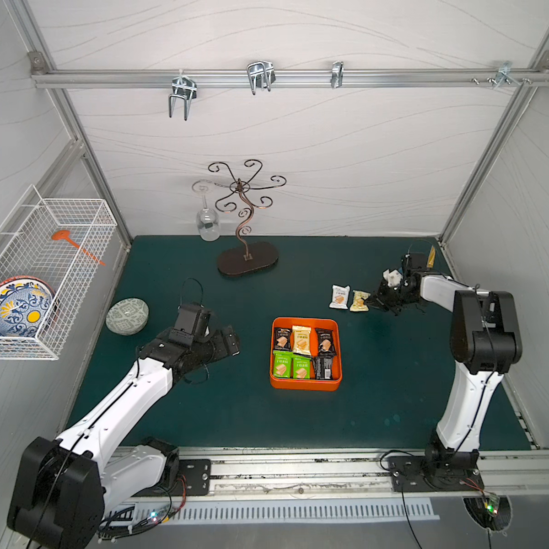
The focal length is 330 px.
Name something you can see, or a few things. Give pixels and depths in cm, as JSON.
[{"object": "black chocolate bar packet", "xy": [323, 361], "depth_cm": 89.9}, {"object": "metal hook right end", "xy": [504, 77], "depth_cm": 78.0}, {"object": "brown metal glass stand", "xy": [261, 258], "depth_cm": 116.8}, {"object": "green patterned ceramic bowl", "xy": [125, 317], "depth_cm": 100.1}, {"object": "blue yellow painted plate", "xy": [20, 306], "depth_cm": 63.3}, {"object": "aluminium base rail", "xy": [270, 471], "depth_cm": 76.2}]
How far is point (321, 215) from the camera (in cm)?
118.9
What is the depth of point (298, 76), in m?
0.794
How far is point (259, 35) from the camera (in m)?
0.783
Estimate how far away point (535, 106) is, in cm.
86.4
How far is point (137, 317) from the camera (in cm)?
100.6
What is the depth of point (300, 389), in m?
0.886
